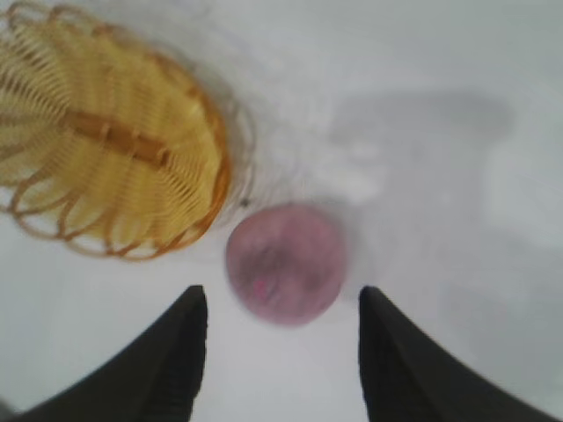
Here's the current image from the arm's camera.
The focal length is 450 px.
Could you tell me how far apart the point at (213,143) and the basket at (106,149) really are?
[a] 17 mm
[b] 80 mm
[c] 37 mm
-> b
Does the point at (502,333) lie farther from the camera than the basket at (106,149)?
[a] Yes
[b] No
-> b
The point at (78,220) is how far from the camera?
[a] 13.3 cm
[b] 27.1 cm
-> b
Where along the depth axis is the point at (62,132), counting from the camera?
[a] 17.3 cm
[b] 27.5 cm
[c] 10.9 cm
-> b
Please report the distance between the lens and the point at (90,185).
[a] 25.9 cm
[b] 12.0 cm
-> a
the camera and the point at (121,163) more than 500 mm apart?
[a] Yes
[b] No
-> b
